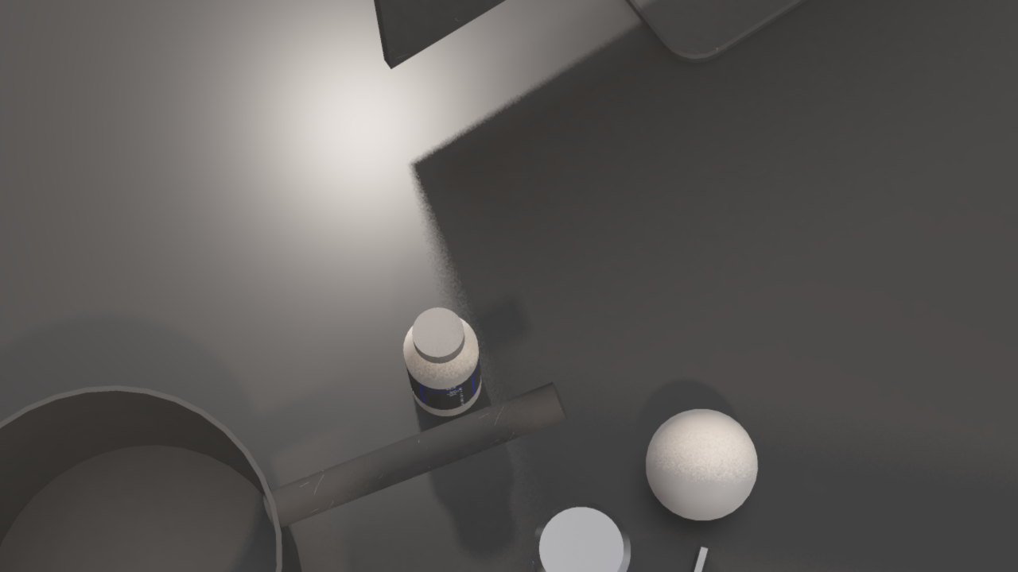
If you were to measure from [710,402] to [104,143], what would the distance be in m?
0.434

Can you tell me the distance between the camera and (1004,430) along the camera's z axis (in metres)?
1.086

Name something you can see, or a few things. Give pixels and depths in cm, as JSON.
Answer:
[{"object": "bottle", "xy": [443, 362], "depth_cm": 101.1}]

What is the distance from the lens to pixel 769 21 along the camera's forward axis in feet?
3.859

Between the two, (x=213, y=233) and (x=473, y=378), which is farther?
(x=213, y=233)

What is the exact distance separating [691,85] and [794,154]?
8.3 centimetres

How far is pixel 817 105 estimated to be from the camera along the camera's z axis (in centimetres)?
116.2

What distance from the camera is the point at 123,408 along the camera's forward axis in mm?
1013

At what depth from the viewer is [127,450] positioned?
1.085 metres

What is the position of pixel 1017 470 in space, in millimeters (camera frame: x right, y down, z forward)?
(314, 114, 1077)

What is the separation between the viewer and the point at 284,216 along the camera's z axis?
3.742ft

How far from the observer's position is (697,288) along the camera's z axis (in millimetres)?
1120

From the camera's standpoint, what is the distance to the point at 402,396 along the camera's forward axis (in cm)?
109.8

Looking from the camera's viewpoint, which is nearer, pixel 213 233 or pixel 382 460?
pixel 382 460

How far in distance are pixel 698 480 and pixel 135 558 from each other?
1.130 feet

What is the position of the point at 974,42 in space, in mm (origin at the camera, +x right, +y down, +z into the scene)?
(314, -164, 1176)

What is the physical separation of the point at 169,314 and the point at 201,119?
0.138 m
